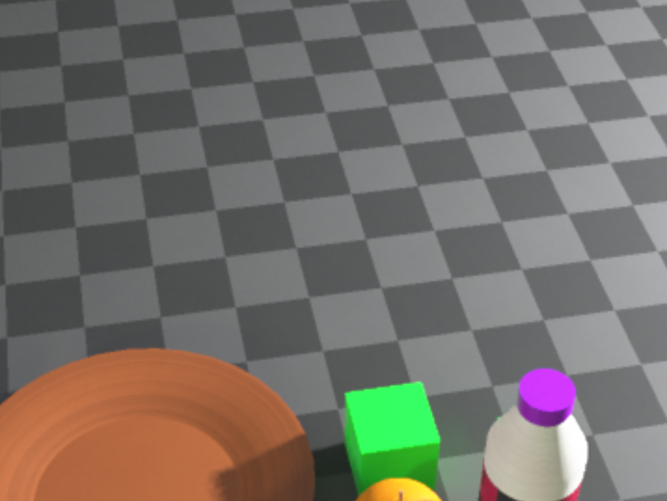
- the plate at x=129, y=485 camera depth (mm): 836
- camera depth of the spot at pixel x=155, y=464 (mm): 848
- the block at x=392, y=436 distance from lens (mm): 809
- more distant of the spot at pixel x=425, y=209 / the spot at pixel x=420, y=436: spot at pixel x=425, y=209
- camera distance difference the spot at pixel x=353, y=248 vs the spot at pixel x=120, y=442 (mm): 145
- the spot at pixel x=436, y=336 camera distance (mm): 940
- depth at the spot at pixel x=245, y=451 (mm): 852
- straight-line distance the block at x=392, y=436 to the plate at x=129, y=485 (mm): 172
